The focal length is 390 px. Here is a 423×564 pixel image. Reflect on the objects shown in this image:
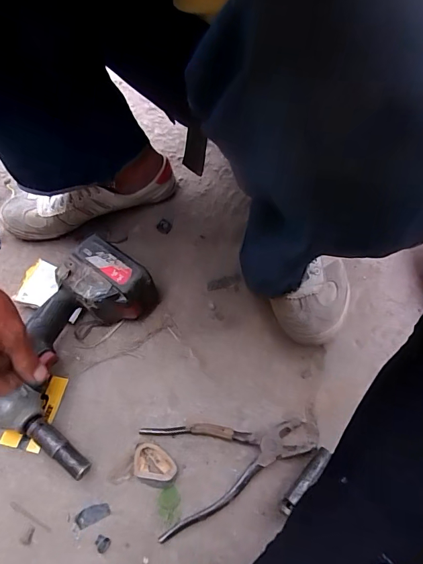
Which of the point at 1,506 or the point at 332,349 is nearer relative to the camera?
the point at 1,506

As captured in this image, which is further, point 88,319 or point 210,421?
point 88,319

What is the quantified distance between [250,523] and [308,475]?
80 mm

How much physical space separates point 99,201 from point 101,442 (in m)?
0.332

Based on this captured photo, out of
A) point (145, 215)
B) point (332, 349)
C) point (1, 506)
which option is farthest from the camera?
point (145, 215)

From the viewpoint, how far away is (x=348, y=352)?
1.635ft

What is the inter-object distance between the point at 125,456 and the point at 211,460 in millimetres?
98

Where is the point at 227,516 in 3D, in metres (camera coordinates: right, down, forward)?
(0.017, 0.250, 0.412)

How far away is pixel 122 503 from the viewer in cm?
41.4

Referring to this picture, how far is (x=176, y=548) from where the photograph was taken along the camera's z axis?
39.4cm

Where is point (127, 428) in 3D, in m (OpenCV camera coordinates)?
(-0.098, 0.172, 0.455)

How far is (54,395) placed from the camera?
0.473 metres

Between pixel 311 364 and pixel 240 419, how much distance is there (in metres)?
0.116

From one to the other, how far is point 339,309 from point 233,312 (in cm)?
13.9

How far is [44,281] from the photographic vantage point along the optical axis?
552 millimetres

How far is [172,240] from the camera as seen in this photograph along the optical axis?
0.602m

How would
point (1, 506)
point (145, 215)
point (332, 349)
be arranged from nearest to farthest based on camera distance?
1. point (1, 506)
2. point (332, 349)
3. point (145, 215)

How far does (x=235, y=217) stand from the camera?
61.7cm

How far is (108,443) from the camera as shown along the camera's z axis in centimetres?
44.6

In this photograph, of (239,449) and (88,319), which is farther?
(88,319)

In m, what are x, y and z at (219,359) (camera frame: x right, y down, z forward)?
(0.011, 0.100, 0.499)

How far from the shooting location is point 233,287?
555 millimetres

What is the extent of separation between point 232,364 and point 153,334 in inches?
4.40
